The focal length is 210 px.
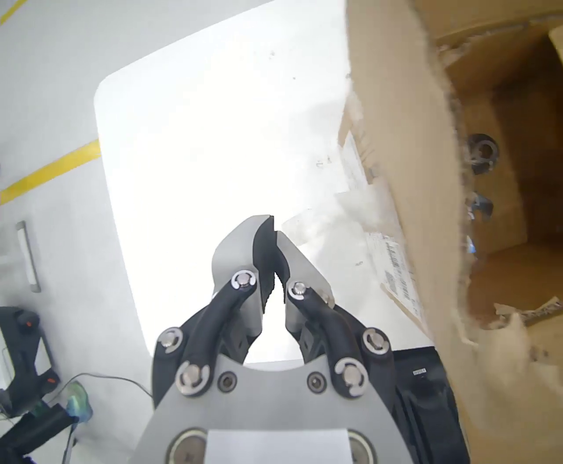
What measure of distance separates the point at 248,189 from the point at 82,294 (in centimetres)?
150.1

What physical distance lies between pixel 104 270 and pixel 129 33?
1.321 metres

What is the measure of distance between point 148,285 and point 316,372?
432mm

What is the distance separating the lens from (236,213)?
1.173 ft

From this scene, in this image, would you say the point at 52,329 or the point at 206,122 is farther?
the point at 52,329

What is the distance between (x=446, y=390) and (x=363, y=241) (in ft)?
2.297

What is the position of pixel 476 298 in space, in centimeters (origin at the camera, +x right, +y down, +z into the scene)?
(19.7, 6.3, 19.3)

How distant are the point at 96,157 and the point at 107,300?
32.63 inches

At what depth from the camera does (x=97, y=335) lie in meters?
1.224

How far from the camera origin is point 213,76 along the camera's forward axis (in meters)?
0.346

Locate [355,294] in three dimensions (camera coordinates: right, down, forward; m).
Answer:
(0.129, 0.095, 0.332)

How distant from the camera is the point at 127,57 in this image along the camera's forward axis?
3.400ft

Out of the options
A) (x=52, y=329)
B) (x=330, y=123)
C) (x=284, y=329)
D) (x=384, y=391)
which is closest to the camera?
(x=384, y=391)

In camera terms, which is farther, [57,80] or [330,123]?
[57,80]

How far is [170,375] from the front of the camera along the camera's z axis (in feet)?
0.208

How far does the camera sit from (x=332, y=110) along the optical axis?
31.6cm

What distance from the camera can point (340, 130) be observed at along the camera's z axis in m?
0.263

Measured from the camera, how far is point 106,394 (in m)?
1.251

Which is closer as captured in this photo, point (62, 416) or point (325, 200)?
point (325, 200)

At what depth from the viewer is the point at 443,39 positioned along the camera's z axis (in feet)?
0.475

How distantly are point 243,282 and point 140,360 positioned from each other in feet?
4.964

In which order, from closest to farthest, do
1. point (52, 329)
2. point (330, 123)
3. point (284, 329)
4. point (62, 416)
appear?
1. point (330, 123)
2. point (284, 329)
3. point (62, 416)
4. point (52, 329)

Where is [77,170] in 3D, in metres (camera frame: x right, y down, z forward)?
(-1.167, -0.377, 1.174)
